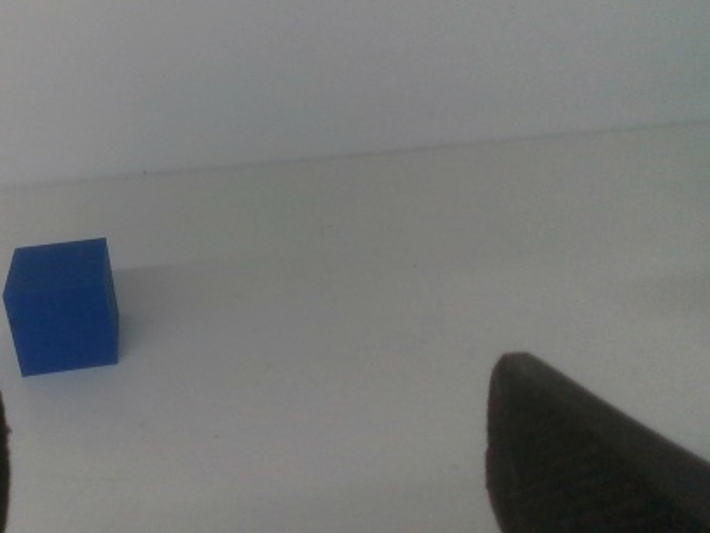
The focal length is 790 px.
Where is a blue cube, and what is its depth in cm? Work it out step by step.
Pixel: (60, 296)
Endpoints: (52, 245), (69, 370)
Span in the image = √((69 − 52)² + (370 − 245)²) = 126 px
True span ≈ 6.8 cm
Distance = focal length × true span / span in the image = 790 × 6.8 / 126 = 42.6 cm
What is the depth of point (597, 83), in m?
0.62
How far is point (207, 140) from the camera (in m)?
0.63
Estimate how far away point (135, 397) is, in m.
0.40
